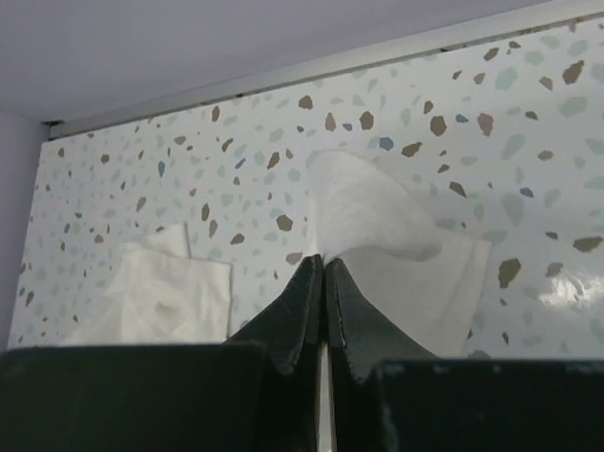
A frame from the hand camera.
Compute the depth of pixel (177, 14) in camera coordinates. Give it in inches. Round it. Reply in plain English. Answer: In camera coordinates, pixel (177, 14) has a depth of 18 in.
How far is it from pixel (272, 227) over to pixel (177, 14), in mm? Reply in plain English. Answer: The straight-line distance between pixel (272, 227) and pixel (177, 14) is 225 mm.
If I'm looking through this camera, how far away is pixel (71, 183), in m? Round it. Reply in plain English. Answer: Measured from the camera, pixel (71, 183) is 0.70 m away.
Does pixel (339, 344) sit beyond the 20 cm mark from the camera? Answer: No
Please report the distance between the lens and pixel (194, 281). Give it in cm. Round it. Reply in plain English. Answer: Pixel (194, 281) lies at roughly 53 cm from the camera.
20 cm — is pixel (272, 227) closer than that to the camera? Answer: No
